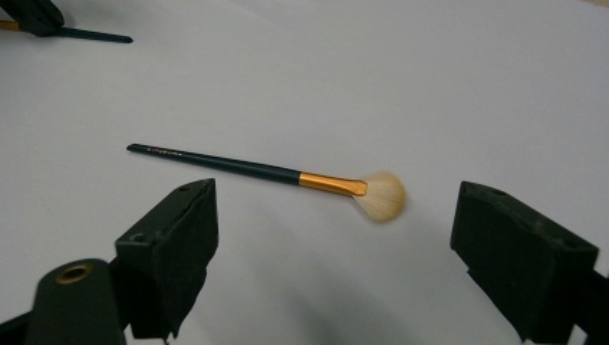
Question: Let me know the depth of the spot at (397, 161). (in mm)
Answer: It's roughly 181mm from the lens.

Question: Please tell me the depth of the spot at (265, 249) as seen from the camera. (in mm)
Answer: The camera is 152mm from the spot at (265, 249).

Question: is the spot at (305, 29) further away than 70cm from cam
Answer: nope

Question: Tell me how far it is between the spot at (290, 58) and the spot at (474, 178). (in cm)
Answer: 16.1cm or so.

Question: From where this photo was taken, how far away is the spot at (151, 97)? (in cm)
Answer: It's 22.7cm away.

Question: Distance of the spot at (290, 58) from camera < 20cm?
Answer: nope

